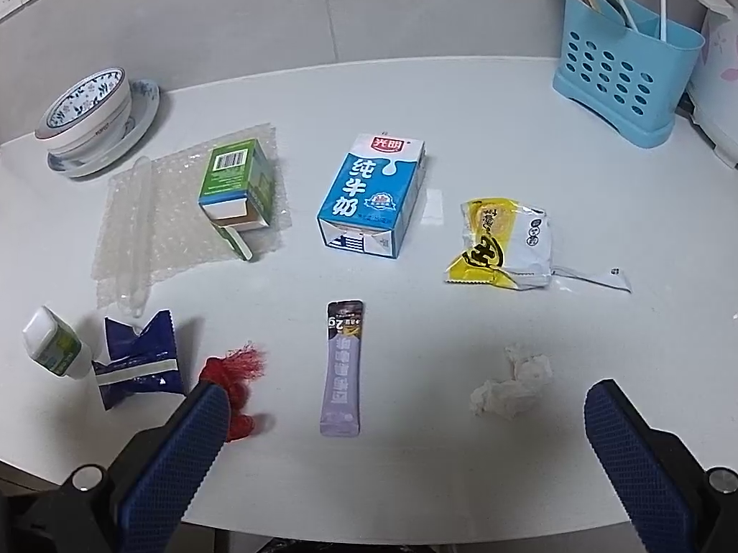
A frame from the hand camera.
Q: From this vantage point, how far off is the bubble wrap in centimeters?
A: ~40.4 cm.
Q: From this vantage point, how far off is the green box in centimeters?
A: ~35.2 cm.
Q: From this vantage point, how far off is the yellow wrapper in centimeters?
A: ~35.9 cm.
Q: From this vantage point, how far off is the crumpled tissue in centimeters?
A: ~28.8 cm.
Q: From this vantage point, how far off is the blue milk carton in centimeters?
A: ~35.1 cm.
Q: From this vantage point, how far off is the purple sachet in centimeters?
A: ~31.5 cm.
Q: If I'm looking through this camera, how far away is the blue utensil holder in centimeters?
A: ~40.3 cm.
Q: The yellow wrapper less wide than 10 cm?
A: Yes.
